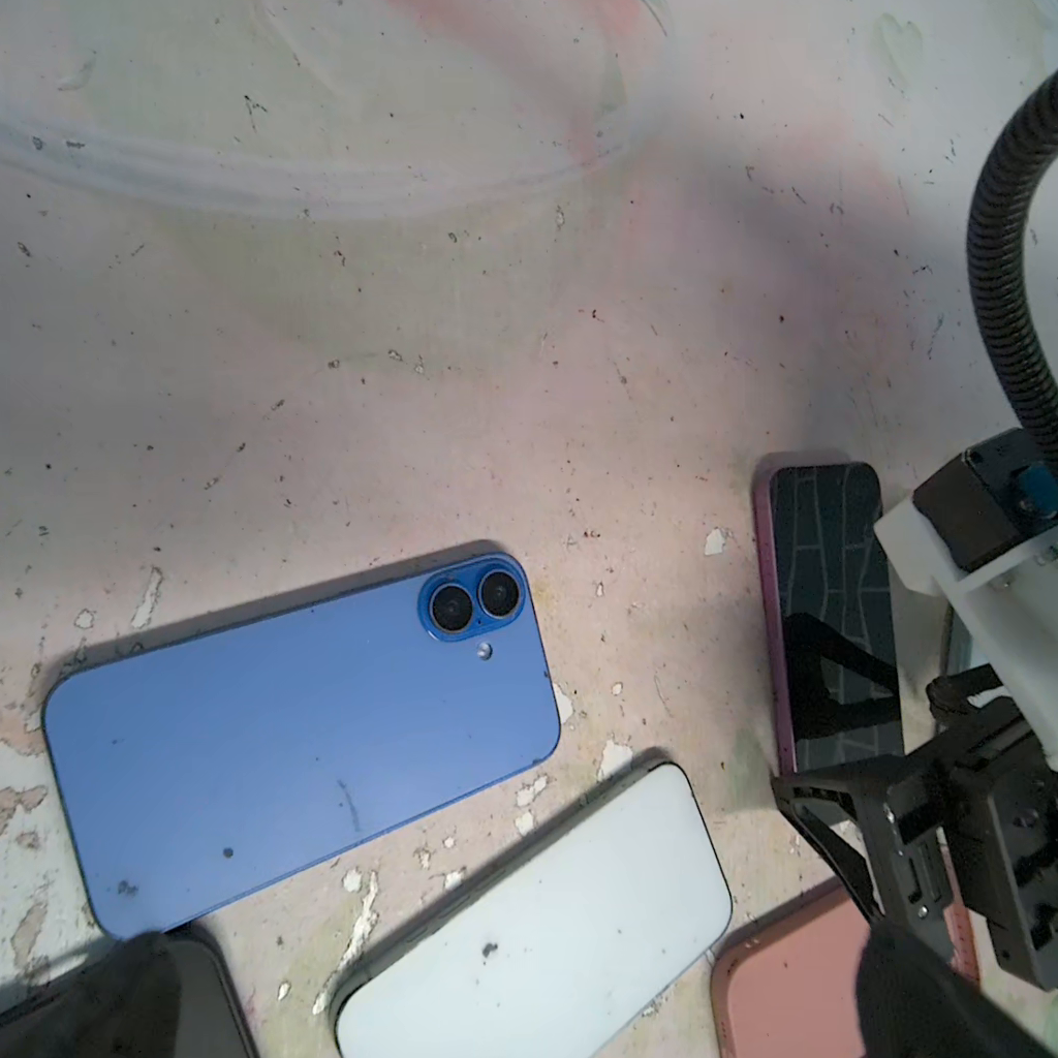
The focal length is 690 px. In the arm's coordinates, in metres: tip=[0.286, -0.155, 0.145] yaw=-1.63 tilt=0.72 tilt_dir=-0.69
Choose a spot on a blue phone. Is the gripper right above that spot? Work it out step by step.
Blue phone: pixel (253, 746)
Where the gripper would land: (308, 778)
Error right in the picture ≈ -0.016 m
Error up in the picture ≈ 0.010 m
Picture right, in the arm's axes = (cos(yaw), sin(yaw)) = (cos(-1.63), sin(-1.63)) = (-0.059, -0.998)
Picture up, in the arm's axes = (-sin(yaw), cos(yaw)) = (0.998, -0.059)
Move = error right × picture right + error up × picture up = -0.016 × (-0.059, -0.998) + 0.010 × (0.998, -0.059) = (0.011, 0.015) m
Target = tip + move = (0.286, -0.155) + (0.011, 0.015) = (0.297, -0.140) m
Length of the move = √(0.011² + 0.015²) = 0.019 m
Lined up (within 0.02 m)? 0.019 < 0.02, so yes
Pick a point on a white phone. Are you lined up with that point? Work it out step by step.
White phone: pixel (494, 1000)
Where the gripper would land: (308, 778)
Error right in the picture ≈ 0.062 m
Error up in the picture ≈ -0.073 m
Picture right, in the arm's axes = (cos(yaw), sin(yaw)) = (cos(-1.63), sin(-1.63)) = (-0.059, -0.998)
Picture up, in the arm's axes = (-sin(yaw), cos(yaw)) = (0.998, -0.059)
Move = error right × picture right + error up × picture up = 0.062 × (-0.059, -0.998) + (-0.073) × (0.998, -0.059) = (-0.077, -0.058) m
Target = tip + move = (0.286, -0.155) + (-0.077, -0.058) = (0.209, -0.213) m
Length of the move = √((-0.077)² + (-0.058)²) = 0.096 m
Lined up (within 0.02 m)? 0.096 ≥ 0.02, so no
